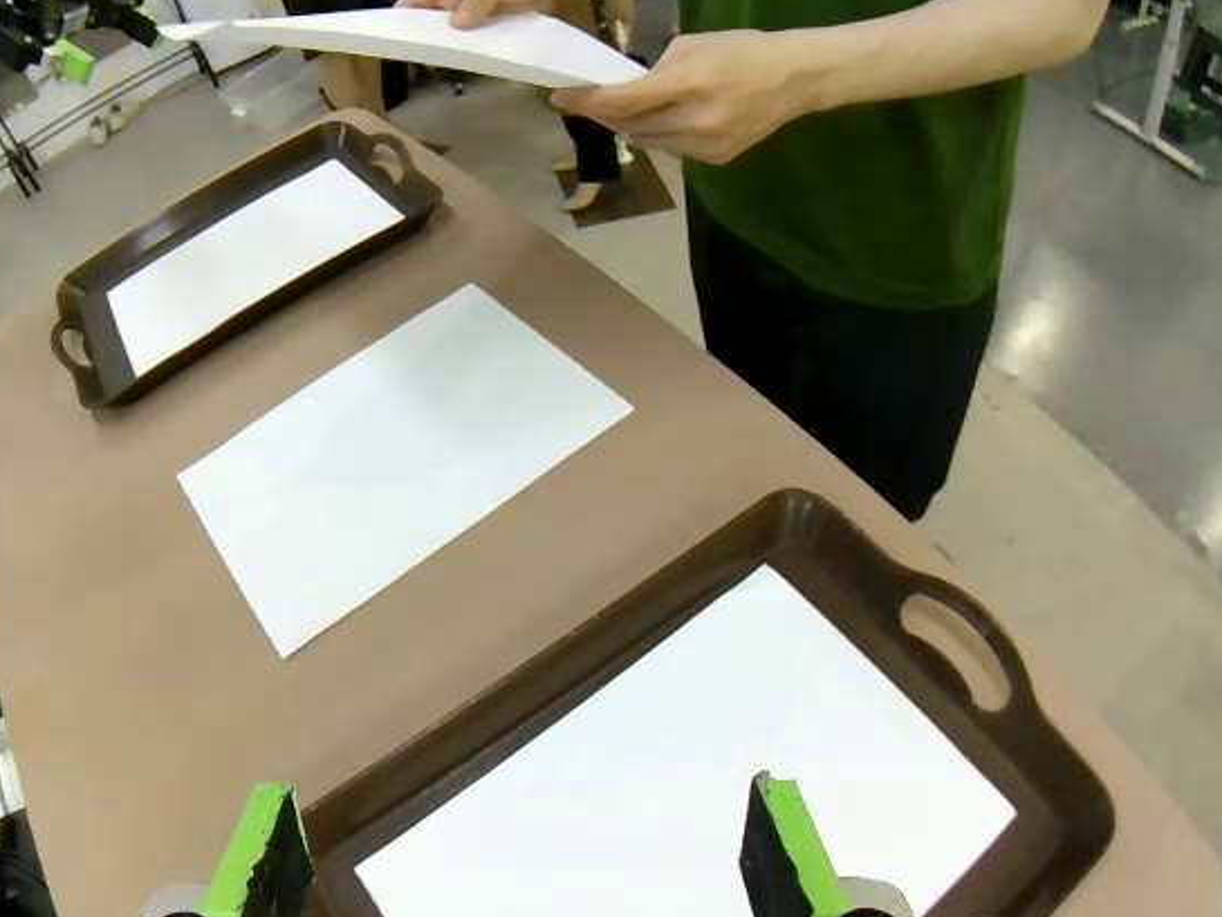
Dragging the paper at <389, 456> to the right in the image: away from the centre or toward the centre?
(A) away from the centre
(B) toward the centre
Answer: B
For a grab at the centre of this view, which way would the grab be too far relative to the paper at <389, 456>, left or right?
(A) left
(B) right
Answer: B
